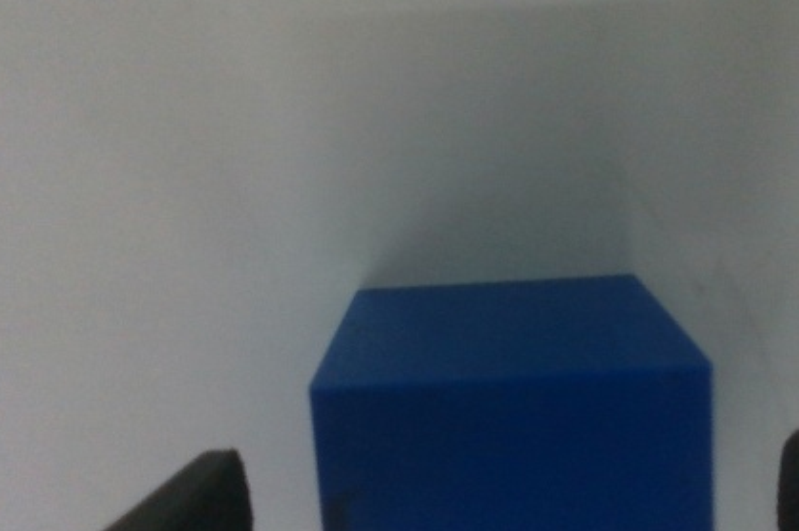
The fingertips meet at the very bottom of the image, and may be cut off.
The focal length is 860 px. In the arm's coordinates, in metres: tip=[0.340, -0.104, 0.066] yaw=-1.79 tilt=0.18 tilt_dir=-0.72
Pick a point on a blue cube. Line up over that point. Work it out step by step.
Blue cube: at (515, 382)
Going straight down, the gripper lands at: (523, 512)
Offset right in the image ≈ -0.002 m
Offset up in the image ≈ 0.022 m
Image right, in the arm's axes = (cos(yaw), sin(yaw)) = (cos(-1.79), sin(-1.79)) = (-0.217, -0.976)
Image up, in the arm's axes = (-sin(yaw), cos(yaw)) = (0.976, -0.217)
Move = offset right × image right + offset up × image up = -0.002 × (-0.217, -0.976) + 0.022 × (0.976, -0.217) = (0.022, -0.003) m
New position = tip + move = (0.340, -0.104) + (0.022, -0.003) = (0.362, -0.107) m
Distance to move = √(0.022² + (-0.003)²) = 0.022 m
Lined up to begin with (within 0.02 m)? 0.022 ≥ 0.02, so no
